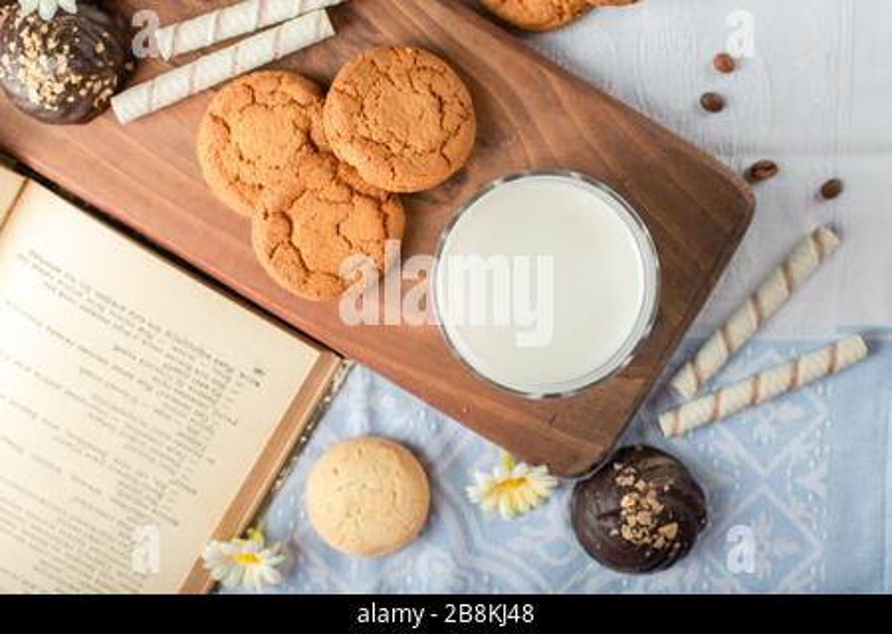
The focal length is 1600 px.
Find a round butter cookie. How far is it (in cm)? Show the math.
Location: (326, 228)
Edges: (254, 242), (403, 212)
Span in pixels = √((403 − 254)² + (242 − 212)²) = 152 px
True span ≈ 5.8 cm
Depth = focal length × true span ÷ span in pixels = 1600 × 5.8 ÷ 152 = 61.1 cm
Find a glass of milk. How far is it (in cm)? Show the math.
Location: (546, 284)
Edges: (446, 339), (645, 228)
Span in pixels = √((645 − 446)² + (339 − 228)²) = 228 px
True span ≈ 8.4 cm
Depth = focal length × true span ÷ span in pixels = 1600 × 8.4 ÷ 228 = 58.9 cm
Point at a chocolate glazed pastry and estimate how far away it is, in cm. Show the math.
Location: (639, 512)
Edges: (573, 529), (702, 494)
Span in pixels = √((702 − 573)² + (529 − 494)²) = 134 px
True span ≈ 5.4 cm
Depth = focal length × true span ÷ span in pixels = 1600 × 5.4 ÷ 134 = 64.5 cm
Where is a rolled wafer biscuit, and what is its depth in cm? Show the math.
Location: (221, 66)
Edges: (115, 111), (330, 20)
Span in pixels = √((330 − 115)² + (111 − 20)²) = 233 px
True span ≈ 9.0 cm
Depth = focal length × true span ÷ span in pixels = 1600 × 9.0 ÷ 233 = 61.8 cm
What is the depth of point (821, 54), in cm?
65.6
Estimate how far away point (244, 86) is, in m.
0.614
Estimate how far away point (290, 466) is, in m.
0.681
